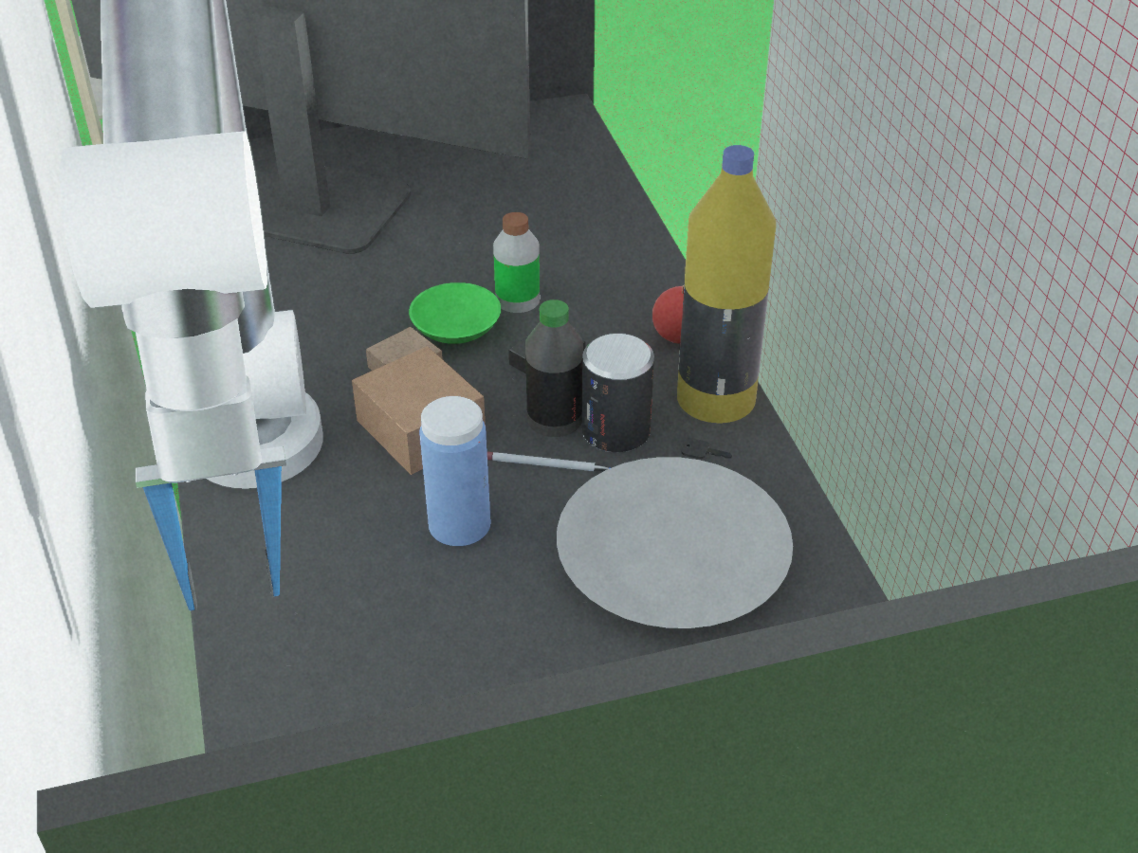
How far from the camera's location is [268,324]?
139.0 centimetres

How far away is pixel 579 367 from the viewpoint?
4.806 ft

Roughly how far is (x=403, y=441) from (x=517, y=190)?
558 millimetres

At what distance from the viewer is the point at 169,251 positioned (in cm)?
90.5

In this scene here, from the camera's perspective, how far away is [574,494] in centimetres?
141.0

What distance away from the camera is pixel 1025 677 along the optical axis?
68.3 cm

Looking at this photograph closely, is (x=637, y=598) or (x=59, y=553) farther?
(x=637, y=598)

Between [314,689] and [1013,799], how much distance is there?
26.92 inches

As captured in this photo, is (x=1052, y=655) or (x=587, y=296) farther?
(x=587, y=296)

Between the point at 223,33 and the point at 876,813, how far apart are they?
894mm

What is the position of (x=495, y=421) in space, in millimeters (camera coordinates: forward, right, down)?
(1528, -80, -6)

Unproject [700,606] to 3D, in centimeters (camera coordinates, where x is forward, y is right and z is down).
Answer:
(131.9, 12.4, 17.0)

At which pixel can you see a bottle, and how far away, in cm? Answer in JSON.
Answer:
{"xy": [554, 372], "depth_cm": 144.9}

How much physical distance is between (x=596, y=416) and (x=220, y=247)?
615 millimetres

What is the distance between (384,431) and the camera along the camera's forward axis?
1474mm

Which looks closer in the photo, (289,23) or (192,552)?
(192,552)

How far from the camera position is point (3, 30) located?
1382 millimetres

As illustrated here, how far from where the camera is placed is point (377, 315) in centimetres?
167.1
